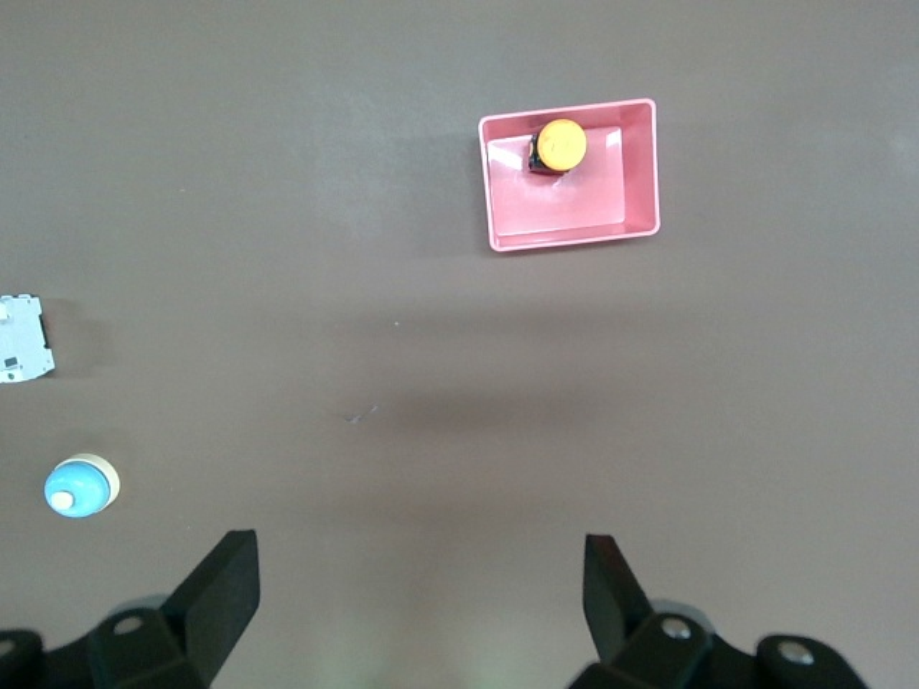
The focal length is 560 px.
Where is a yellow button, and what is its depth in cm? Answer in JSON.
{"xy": [563, 139], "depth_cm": 44.1}
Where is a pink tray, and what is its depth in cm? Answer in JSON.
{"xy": [605, 201], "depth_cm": 53.1}
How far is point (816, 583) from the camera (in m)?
0.625
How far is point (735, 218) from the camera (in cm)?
53.7
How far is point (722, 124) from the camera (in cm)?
51.8
